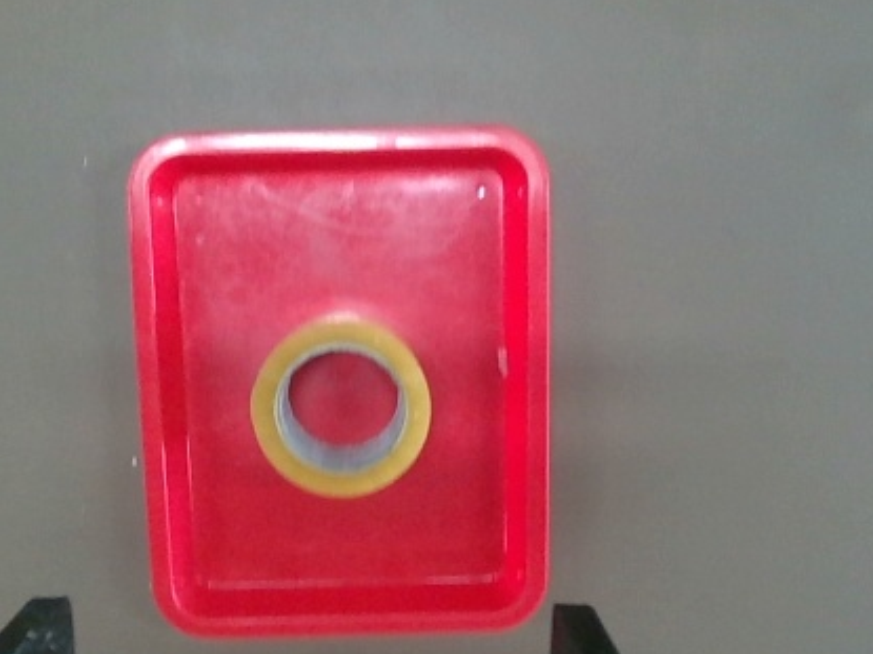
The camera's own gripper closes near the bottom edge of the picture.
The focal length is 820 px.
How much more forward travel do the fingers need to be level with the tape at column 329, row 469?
34.8 centimeters
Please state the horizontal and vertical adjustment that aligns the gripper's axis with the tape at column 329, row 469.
1.4 centimeters left / 7.2 centimeters down
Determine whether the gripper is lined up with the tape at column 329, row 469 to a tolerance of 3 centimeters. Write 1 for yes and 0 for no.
0
